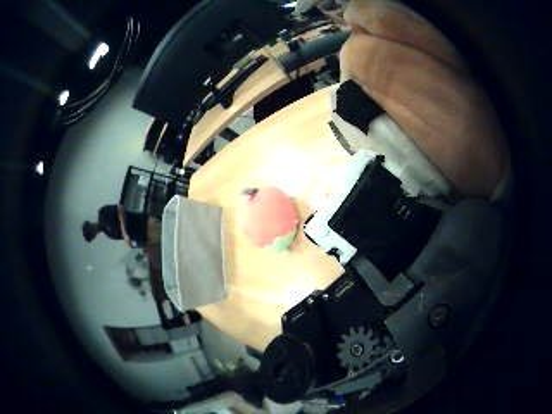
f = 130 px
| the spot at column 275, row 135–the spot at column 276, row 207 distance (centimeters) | 25 |
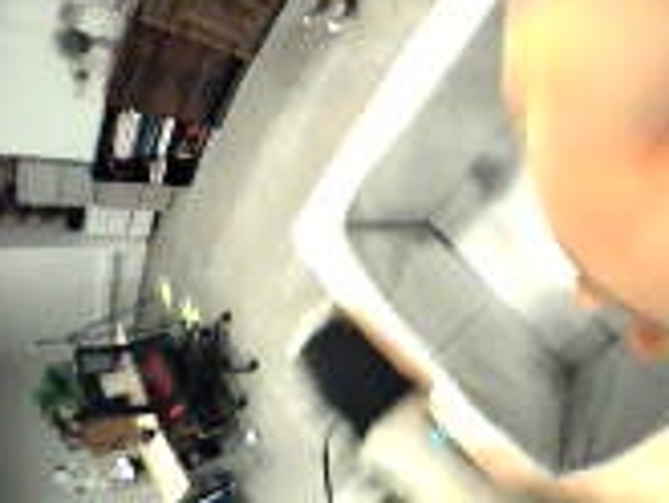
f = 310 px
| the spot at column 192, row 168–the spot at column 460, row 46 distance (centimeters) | 259 |
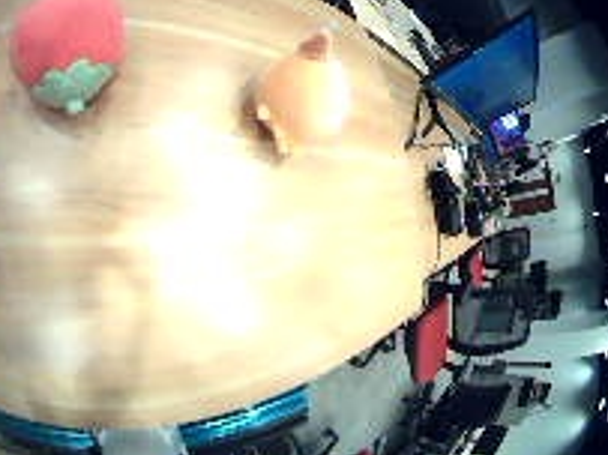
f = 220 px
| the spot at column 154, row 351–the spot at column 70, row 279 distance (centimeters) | 10 |
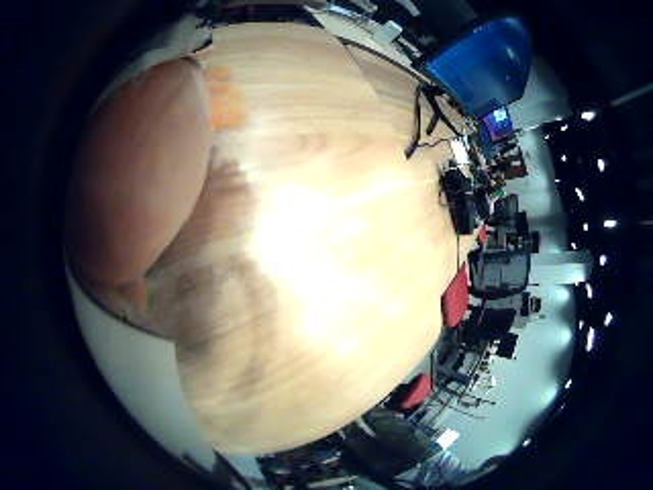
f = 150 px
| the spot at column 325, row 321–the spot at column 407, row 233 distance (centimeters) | 15 |
